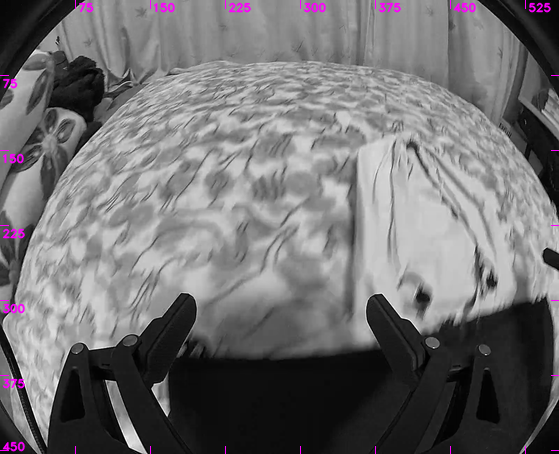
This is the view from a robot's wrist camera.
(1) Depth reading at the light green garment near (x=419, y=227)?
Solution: The camera is 0.197 metres from the light green garment near (x=419, y=227).
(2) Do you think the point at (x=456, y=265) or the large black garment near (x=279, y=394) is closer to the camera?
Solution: Going with the large black garment near (x=279, y=394).
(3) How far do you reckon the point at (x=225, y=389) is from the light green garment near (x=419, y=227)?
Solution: About 0.240 metres, straight-line.
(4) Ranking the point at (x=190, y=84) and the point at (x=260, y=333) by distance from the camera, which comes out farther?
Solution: The point at (x=190, y=84) is the more distant one.
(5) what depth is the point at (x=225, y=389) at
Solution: About 0.128 metres from the camera.
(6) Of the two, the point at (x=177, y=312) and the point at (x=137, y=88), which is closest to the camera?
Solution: Looks like the point at (x=177, y=312).
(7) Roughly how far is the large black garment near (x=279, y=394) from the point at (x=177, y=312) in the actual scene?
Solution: The distance is about 0.100 metres.
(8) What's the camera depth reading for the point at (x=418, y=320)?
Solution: Roughly 0.150 metres from the viewpoint.
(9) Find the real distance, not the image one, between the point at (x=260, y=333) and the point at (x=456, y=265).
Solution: 0.214 metres or so.
